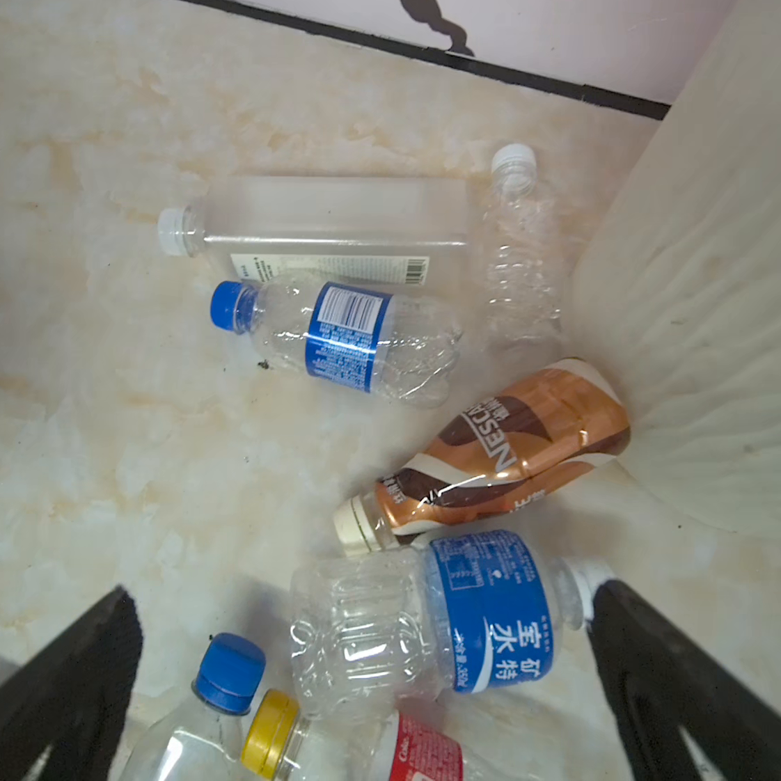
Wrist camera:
Q: gripper to the crumpled blue-label bottle near x=437, y=625 move?? left right up down fwd back
Measure in inches.
A: Relative to the gripper's fingertips, the crumpled blue-label bottle near x=437, y=625 is positioned 1.4 inches to the right, 4.5 inches down and 2.9 inches forward.
Q: Must the end effector translate rightward to align with the brown-label bottle near x=503, y=452?
A: Yes.
